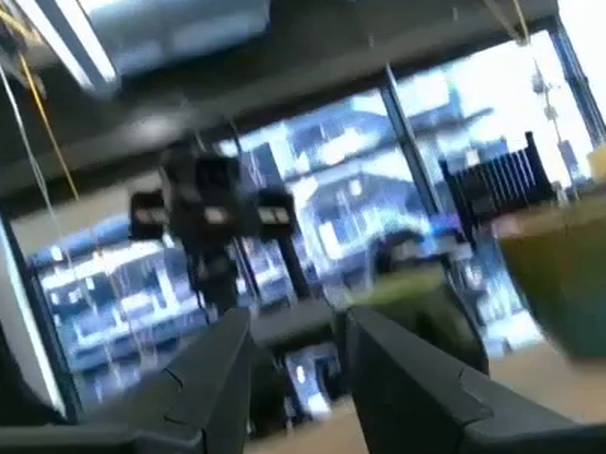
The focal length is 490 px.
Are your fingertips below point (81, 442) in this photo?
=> no
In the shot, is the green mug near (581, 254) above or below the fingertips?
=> above
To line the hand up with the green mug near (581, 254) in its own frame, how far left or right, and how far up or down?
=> 21.8 cm to the right, then 7.3 cm down
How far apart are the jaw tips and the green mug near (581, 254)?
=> 31.9 cm
